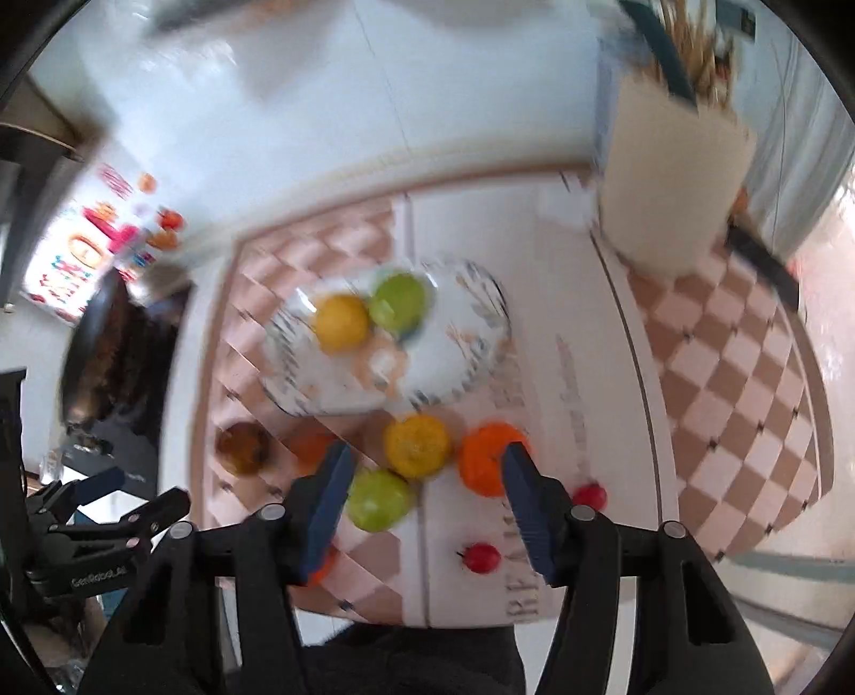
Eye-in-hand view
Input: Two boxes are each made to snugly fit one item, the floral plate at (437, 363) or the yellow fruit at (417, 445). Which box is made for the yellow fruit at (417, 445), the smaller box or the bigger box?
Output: The smaller box
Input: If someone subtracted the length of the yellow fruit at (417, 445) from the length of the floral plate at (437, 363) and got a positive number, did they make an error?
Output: No
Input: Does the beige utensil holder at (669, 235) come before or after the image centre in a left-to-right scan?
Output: After
